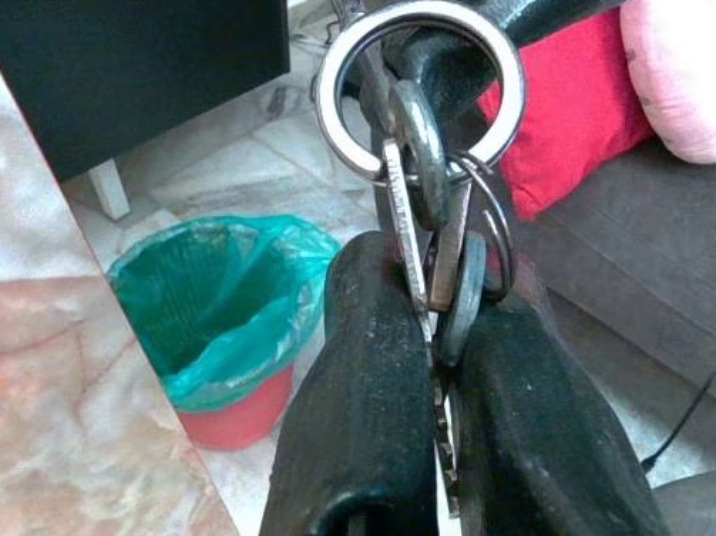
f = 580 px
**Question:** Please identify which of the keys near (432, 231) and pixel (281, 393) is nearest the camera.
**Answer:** the keys near (432, 231)

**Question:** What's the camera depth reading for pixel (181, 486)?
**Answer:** 0.405 m

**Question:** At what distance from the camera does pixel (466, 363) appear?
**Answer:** 0.071 m

